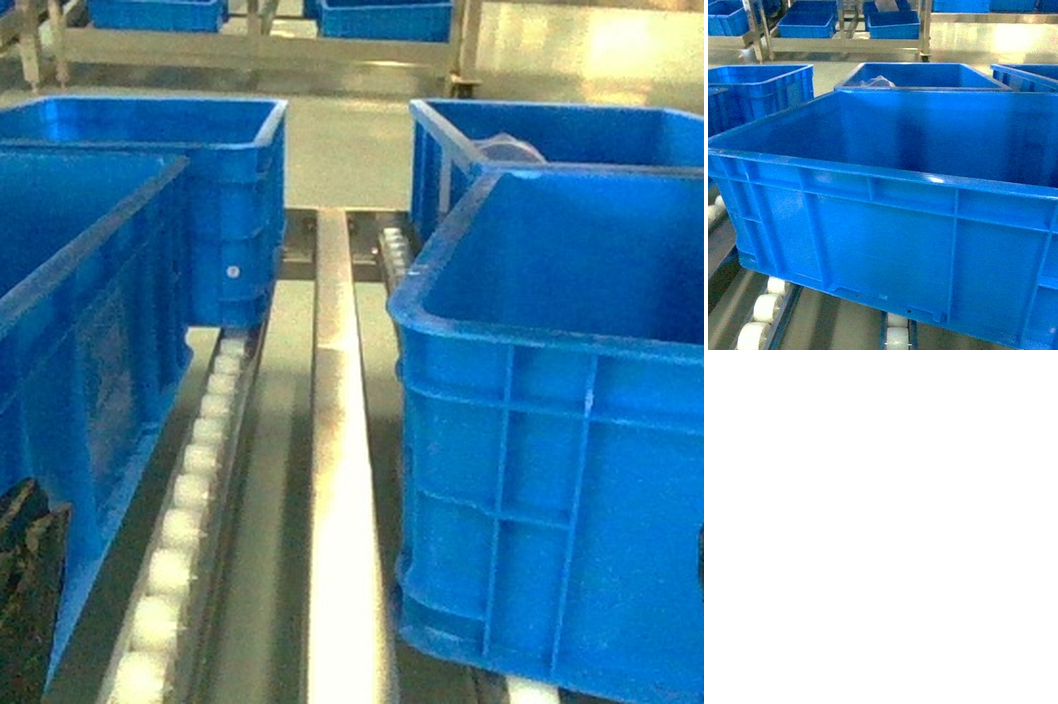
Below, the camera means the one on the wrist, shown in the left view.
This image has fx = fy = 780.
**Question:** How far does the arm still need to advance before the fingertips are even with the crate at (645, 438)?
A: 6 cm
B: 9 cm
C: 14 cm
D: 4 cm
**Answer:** C

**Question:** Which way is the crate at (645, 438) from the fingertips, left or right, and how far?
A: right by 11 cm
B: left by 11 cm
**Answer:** A

